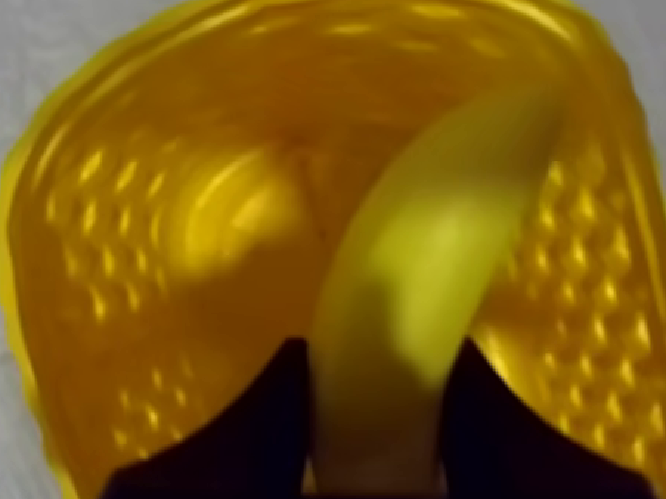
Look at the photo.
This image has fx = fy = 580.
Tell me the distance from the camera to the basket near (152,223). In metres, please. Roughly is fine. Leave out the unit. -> 0.21
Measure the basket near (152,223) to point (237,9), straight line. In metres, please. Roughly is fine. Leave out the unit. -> 0.10
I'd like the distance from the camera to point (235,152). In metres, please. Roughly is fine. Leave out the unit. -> 0.23
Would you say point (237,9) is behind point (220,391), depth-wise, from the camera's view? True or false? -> False.
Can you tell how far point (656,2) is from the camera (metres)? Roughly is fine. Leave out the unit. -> 0.24
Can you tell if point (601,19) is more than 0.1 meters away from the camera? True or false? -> True.
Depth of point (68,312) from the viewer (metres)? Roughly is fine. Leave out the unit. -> 0.15
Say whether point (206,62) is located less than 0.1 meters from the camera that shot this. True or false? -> False.
